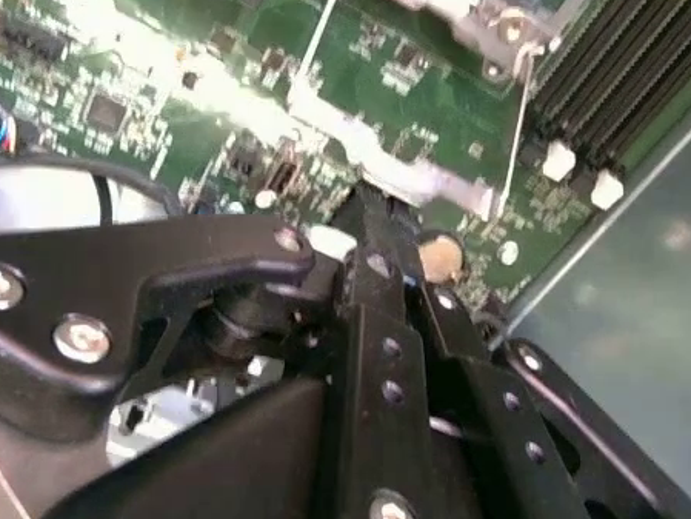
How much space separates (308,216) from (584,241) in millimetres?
98

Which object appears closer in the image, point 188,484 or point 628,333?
point 188,484

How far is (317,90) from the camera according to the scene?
0.192 m

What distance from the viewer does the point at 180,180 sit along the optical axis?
0.208 m

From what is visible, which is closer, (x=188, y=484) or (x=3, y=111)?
(x=188, y=484)

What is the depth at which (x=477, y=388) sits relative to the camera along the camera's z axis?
9.5cm

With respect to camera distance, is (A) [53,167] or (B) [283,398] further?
(A) [53,167]

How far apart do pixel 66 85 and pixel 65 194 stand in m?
0.049

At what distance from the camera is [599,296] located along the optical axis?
203 mm

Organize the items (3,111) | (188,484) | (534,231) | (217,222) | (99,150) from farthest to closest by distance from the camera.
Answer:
1. (534,231)
2. (99,150)
3. (3,111)
4. (217,222)
5. (188,484)

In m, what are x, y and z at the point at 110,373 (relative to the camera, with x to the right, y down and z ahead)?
(-0.026, 0.013, 0.067)

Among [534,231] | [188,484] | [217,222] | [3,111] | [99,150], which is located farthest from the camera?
[534,231]

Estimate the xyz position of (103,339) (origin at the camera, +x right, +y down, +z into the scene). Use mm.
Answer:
(-28, 9, 70)

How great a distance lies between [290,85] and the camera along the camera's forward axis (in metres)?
0.191

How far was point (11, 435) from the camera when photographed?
65mm

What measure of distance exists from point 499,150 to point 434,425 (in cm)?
13.3

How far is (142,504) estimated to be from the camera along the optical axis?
0.058 m

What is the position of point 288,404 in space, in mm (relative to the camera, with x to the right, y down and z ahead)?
(-8, 19, 80)

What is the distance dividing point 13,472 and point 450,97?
16.6 cm

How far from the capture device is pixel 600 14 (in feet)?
0.591

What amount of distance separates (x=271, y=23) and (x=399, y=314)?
0.111m

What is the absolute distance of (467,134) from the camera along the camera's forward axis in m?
0.202

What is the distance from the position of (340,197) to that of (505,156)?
57 millimetres
